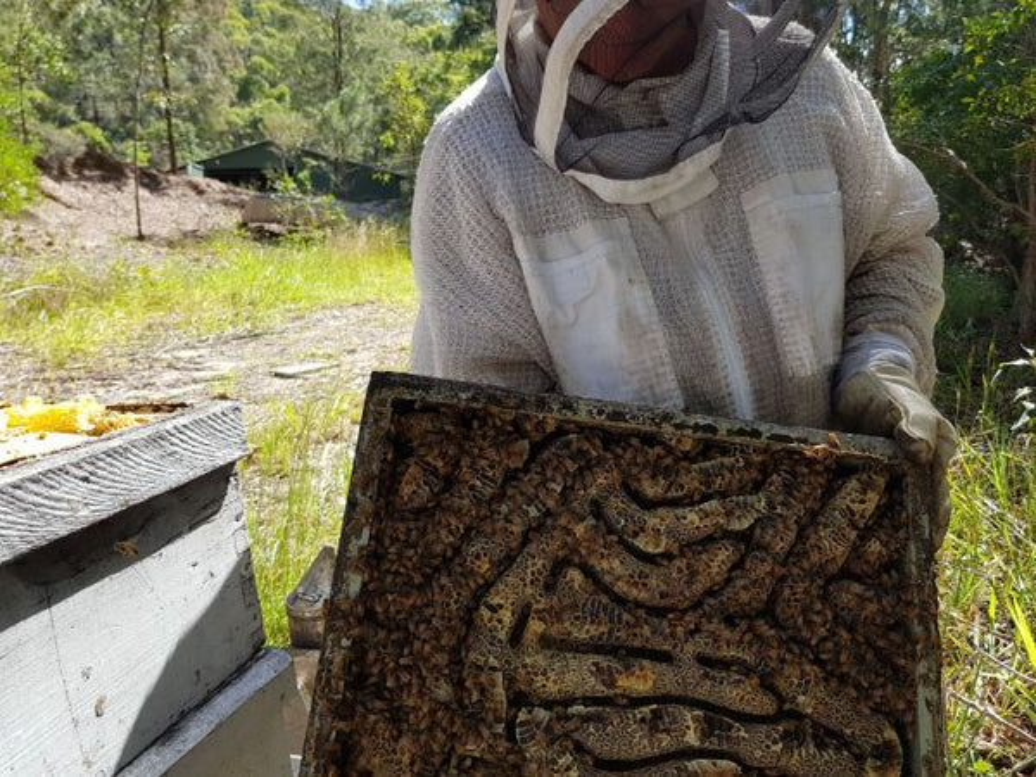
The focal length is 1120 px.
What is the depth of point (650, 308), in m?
1.138
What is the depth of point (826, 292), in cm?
117.1
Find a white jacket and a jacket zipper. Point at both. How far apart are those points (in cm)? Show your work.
White jacket: at (681, 261), depth ≈ 116.9 cm
Jacket zipper: at (715, 315), depth ≈ 115.4 cm
Gap in the image plane ≈ 6.6 cm
Depth gap = 116.9 − 115.4 = 1.5 cm
Total distance = √(gap in the image plane² + depth gap²) = √(6.6² + 1.5²) = 6.8 cm
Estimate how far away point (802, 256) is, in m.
1.159
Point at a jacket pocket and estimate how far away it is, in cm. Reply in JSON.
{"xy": [802, 265], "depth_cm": 116.0}
